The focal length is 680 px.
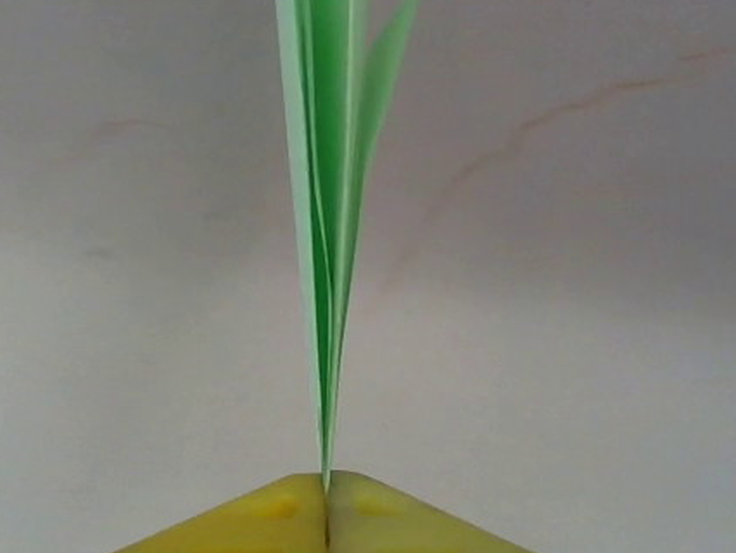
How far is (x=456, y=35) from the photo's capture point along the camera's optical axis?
0.785 feet

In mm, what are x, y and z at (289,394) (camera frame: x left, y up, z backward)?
(26, -39, -222)

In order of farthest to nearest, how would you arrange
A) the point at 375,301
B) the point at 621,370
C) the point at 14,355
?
the point at 621,370 > the point at 375,301 > the point at 14,355

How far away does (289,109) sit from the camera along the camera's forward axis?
0.715 feet

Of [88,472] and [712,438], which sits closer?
[88,472]

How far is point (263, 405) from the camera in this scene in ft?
0.721

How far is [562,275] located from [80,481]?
0.581 ft

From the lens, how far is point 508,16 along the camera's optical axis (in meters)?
0.245

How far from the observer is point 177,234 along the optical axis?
0.697ft

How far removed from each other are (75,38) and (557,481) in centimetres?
22.1

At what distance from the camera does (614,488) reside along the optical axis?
0.255 meters

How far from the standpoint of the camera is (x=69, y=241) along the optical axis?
0.204 metres

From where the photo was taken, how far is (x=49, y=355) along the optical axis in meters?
0.202

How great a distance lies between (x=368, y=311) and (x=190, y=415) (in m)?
0.067

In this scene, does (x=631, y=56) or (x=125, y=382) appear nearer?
(x=125, y=382)

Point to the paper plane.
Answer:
(330, 130)

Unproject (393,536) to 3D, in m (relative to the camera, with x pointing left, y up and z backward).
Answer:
(-0.003, -0.028, -0.074)

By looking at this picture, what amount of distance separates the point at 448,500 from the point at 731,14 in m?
0.215
